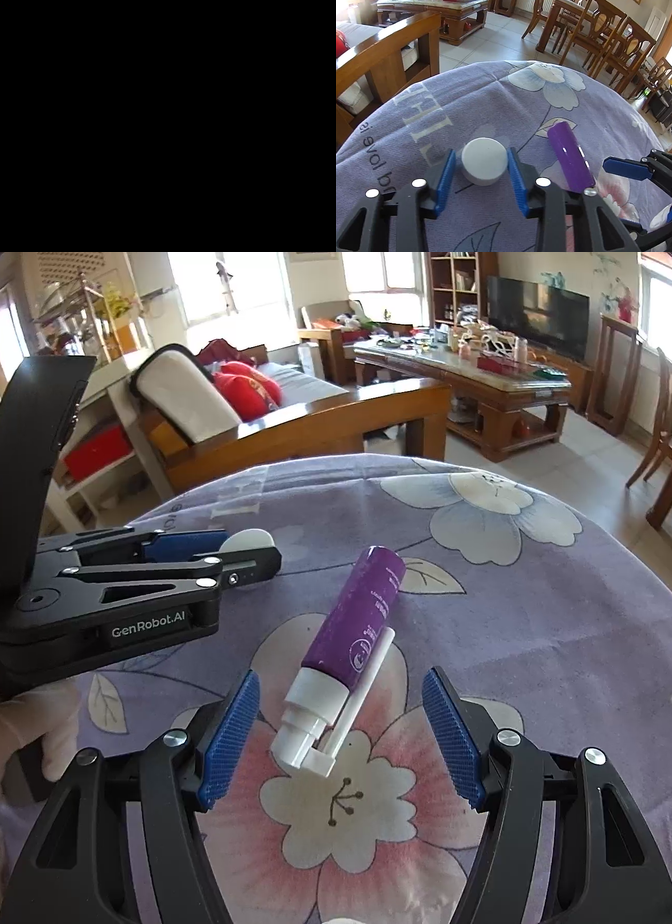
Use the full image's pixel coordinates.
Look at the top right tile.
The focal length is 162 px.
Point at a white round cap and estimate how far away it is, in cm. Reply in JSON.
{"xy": [484, 160], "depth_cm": 11.0}
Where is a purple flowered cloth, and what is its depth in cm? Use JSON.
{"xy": [443, 101], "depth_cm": 14.3}
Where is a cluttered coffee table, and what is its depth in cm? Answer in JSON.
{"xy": [433, 4], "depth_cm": 123.9}
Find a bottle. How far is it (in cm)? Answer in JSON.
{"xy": [570, 155], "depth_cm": 12.1}
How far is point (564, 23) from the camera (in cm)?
154.3
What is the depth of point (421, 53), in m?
0.86
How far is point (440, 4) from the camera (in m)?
1.23
